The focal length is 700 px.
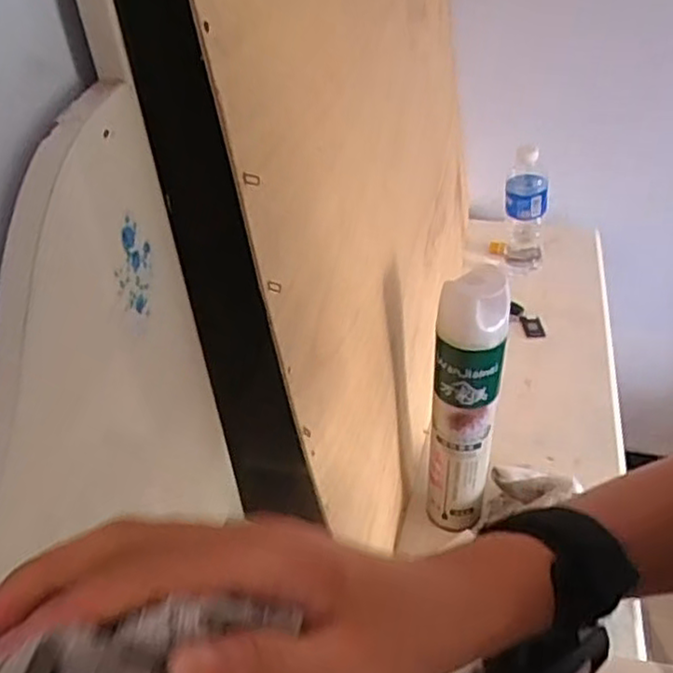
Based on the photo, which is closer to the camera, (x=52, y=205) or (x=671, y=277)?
(x=52, y=205)

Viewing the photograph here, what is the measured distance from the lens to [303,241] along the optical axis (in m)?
0.444

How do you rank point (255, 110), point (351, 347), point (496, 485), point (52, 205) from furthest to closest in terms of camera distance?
point (496, 485) → point (351, 347) → point (255, 110) → point (52, 205)

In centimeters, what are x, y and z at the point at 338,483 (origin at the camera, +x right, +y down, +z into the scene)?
(0.2, 11.6, 55.4)

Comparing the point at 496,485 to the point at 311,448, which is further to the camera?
the point at 496,485

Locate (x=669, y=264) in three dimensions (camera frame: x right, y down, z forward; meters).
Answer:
(0.657, -0.142, 1.377)

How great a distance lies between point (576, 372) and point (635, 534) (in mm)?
740

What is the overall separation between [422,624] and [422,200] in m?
0.599

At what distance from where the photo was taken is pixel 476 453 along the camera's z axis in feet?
2.361

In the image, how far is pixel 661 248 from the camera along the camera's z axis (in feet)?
4.405

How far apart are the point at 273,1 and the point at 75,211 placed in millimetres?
155

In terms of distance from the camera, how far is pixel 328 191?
0.478 meters

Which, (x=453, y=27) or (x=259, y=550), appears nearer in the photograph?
(x=259, y=550)

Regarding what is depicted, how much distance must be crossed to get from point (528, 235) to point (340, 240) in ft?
2.487

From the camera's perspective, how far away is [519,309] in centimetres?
112.8

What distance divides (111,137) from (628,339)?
148.3 cm

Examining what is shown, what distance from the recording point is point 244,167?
1.177 ft

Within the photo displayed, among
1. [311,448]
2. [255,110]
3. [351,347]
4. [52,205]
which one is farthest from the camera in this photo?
[351,347]

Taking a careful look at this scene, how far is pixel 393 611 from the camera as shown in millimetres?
227

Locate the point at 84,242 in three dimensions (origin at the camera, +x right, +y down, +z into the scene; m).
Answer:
(-0.110, -0.041, 0.305)

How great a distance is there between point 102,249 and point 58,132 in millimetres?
54

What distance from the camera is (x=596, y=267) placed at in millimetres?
1238

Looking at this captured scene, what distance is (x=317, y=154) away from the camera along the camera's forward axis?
17.47 inches
